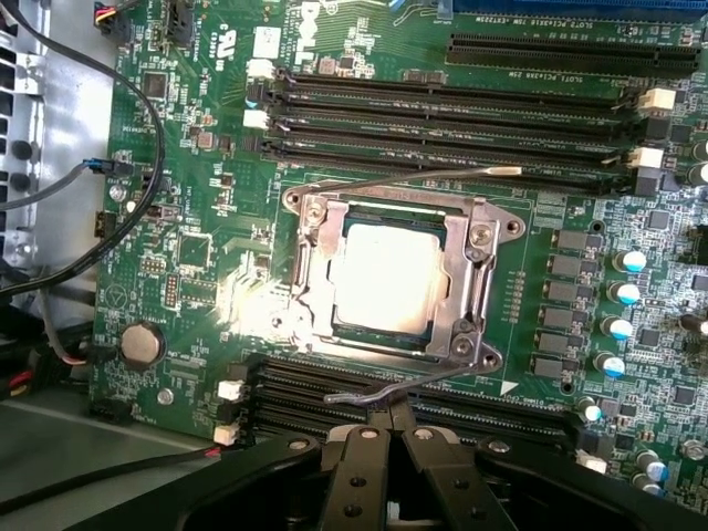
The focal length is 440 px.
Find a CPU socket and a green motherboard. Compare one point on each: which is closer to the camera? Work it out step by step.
CPU socket: pixel (392, 279), depth ≈ 18.0 cm
Green motherboard: pixel (205, 268), depth ≈ 20.4 cm
Comparison: 18.0 < 20.4
Closer: CPU socket
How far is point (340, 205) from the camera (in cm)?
18.3
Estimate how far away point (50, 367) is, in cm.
19.2
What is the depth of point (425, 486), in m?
0.086
